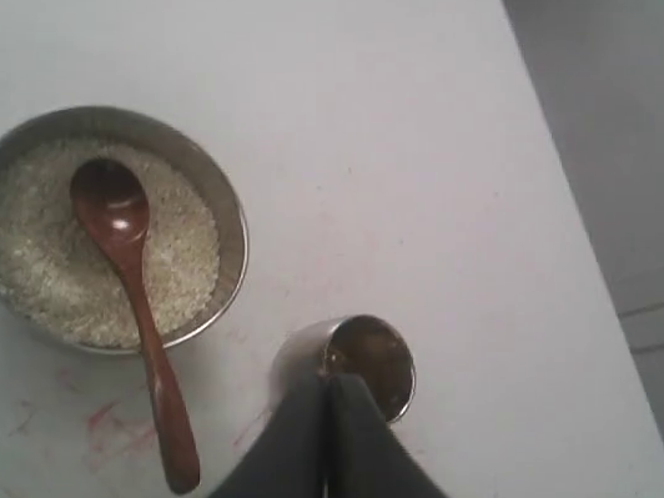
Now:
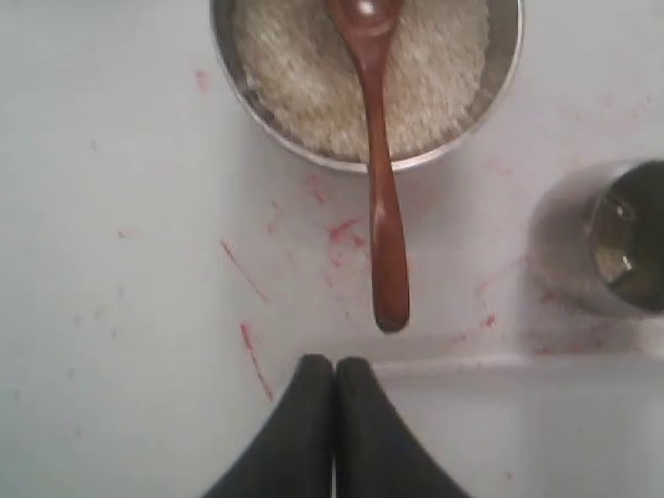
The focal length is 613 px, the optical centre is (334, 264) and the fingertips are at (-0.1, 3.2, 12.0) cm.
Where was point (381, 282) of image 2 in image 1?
[171, 449]
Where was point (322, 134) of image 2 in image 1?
[82, 328]
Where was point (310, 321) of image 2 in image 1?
out of view
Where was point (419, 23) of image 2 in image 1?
[161, 232]
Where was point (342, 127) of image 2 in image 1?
[102, 321]
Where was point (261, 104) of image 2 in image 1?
[17, 309]
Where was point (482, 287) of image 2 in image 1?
[238, 440]
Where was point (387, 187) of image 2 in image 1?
[161, 363]
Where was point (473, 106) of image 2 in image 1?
[215, 291]
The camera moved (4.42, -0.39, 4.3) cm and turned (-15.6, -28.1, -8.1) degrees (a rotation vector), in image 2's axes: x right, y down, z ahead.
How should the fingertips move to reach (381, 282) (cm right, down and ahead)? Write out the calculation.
In image 1: (171, 449)
Lens distortion: small
Corrected for the turn = (171, 449) rotated by (15.6, 28.1, 8.1) degrees = (467, 271)
Parallax in x = 467 - 381 = 86 px
Pixels from centre = 467 - 334 = 133 px
Depth = (focal length * move right - pixels from centre * move ahead) / parallax = (613 * 4.42 - 133 * 4.3) / 86 = (2709.46 - 571.9) / 86 = 2137.56 / 86 = 24.9 cm
Right of the camera = (x - centre x) * depth / focal length = (381 - 334) * 24.9 / 613 = 1.9 cm
Down from the camera = (y - centre y) * depth / focal length = (282 - 264) * 24.9 / 613 = 0.7 cm
From the fingertips = (right, down, depth) - fingertips = (1.9, 0.7, 24.9) - (-0.1, 3.2, 12.0) = (2.0, -2.5, 12.9) cm
Between the fingers? no
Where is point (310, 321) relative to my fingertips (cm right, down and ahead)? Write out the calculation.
In image 1: out of view, so can't triangulate
Estimated depth: about 33.4 cm
Right of the camera = (x - centre x) * depth / focal length = (310 - 334) * 33.4 / 613 = -1.3 cm
Down from the camera = (y - centre y) * depth / focal length = (321 - 264) * 33.4 / 613 = 3.1 cm
From the fingertips = (right, down, depth) - fingertips = (-1.3, 3.1, 33.4) - (-0.1, 3.2, 12.0) = (-1.2, -0.1, 21.4) cm
Between the fingers? no
